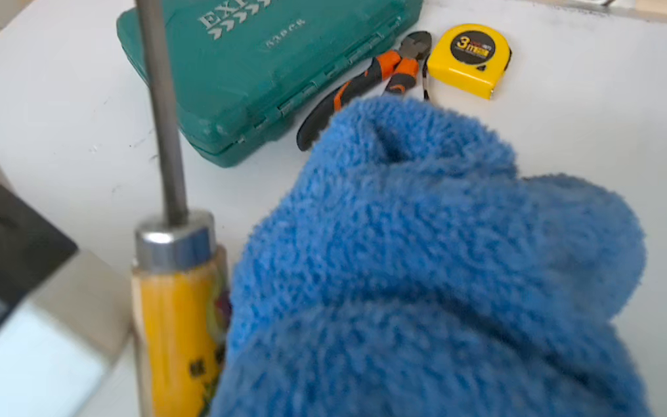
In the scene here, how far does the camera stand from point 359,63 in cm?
38.9

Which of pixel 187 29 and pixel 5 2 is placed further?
pixel 5 2

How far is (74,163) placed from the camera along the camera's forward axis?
385mm

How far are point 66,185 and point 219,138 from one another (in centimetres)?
16.2

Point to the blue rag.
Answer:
(419, 324)

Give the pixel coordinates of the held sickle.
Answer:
(175, 245)

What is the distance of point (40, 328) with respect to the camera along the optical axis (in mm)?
82

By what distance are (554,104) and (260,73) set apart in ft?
0.772

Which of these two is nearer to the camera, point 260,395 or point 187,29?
point 260,395

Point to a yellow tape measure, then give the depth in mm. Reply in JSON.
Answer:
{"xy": [467, 58], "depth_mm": 361}

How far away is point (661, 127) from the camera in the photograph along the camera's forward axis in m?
0.347

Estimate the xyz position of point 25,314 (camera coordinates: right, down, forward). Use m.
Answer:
(-0.056, 0.017, 0.078)

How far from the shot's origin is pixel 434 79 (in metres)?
0.382

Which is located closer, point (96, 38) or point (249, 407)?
point (249, 407)

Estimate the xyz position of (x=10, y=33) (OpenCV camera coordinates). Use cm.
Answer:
(-40.1, -20.1, 48.4)

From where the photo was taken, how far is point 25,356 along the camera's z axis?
82 millimetres

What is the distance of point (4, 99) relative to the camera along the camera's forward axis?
1.421ft

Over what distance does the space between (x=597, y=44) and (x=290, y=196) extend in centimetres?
40.7

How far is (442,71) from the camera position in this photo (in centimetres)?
36.2

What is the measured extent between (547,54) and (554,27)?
0.108 ft
